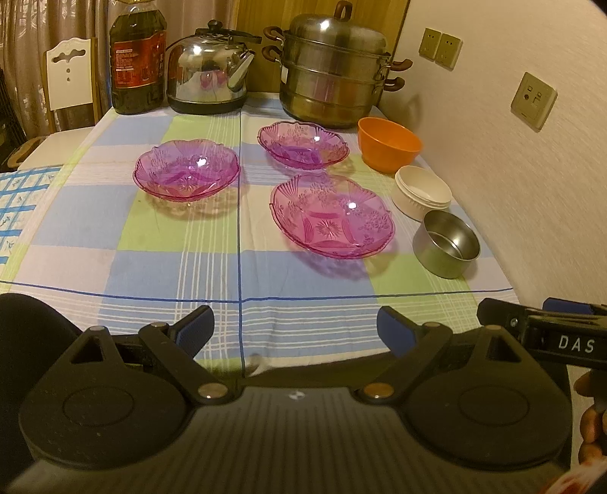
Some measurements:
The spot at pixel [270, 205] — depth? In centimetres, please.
38.7 cm
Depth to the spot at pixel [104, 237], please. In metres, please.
0.343 m
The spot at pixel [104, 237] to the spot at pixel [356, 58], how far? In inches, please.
23.8 in
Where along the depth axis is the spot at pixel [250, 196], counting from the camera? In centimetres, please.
45.6 cm
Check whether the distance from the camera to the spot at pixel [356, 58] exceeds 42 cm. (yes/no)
yes
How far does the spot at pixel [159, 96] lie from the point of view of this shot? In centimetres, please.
63.2 cm
